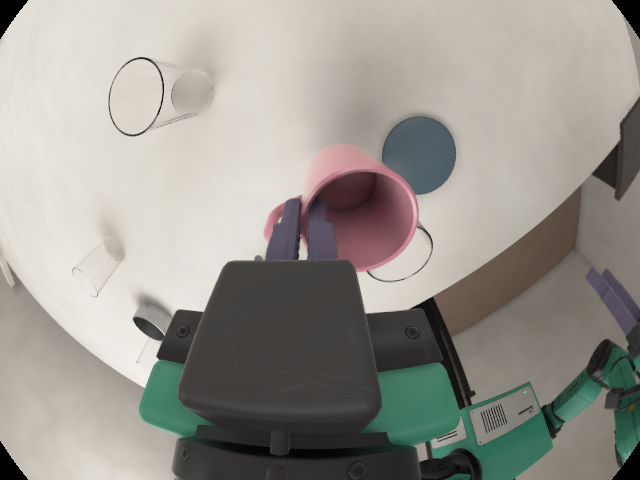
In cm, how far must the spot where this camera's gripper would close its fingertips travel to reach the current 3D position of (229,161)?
16.3

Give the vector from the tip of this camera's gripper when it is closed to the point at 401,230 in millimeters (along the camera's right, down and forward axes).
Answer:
(73, 16, -1)

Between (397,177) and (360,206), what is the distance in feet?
0.36

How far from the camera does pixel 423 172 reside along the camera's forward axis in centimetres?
26.6

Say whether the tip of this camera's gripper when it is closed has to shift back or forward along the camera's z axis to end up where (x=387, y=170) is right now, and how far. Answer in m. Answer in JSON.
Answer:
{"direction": "back", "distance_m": 0.039}

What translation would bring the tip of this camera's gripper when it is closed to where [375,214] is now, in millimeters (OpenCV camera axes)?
(63, -1, 44)

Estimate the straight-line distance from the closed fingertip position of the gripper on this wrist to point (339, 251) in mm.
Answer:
45

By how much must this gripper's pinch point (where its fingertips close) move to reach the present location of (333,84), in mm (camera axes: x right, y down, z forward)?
(26, -152, 49)

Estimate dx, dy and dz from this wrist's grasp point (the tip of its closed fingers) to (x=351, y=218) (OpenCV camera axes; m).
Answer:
(0.043, 0.001, 0.063)

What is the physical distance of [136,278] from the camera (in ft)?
1.27

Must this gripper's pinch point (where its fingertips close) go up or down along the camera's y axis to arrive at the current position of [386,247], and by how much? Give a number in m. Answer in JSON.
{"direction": "down", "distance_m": 0.029}

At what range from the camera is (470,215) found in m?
0.31

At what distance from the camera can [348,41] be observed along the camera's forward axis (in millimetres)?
185

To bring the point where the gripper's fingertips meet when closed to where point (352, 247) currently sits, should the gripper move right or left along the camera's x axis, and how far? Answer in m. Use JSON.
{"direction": "right", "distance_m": 0.038}

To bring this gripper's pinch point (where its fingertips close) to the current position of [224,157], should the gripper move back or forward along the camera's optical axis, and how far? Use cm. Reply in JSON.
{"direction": "forward", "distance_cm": 9.4}

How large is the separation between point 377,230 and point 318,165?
7.6 centimetres

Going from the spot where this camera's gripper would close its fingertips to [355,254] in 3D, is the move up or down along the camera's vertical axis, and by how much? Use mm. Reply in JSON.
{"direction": "down", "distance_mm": 35}

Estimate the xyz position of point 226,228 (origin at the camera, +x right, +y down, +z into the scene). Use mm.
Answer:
(-140, -17, 320)

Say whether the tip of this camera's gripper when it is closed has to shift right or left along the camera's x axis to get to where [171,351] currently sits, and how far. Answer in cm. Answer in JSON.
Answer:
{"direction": "left", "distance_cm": 3.2}

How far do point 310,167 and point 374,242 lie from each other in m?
0.08
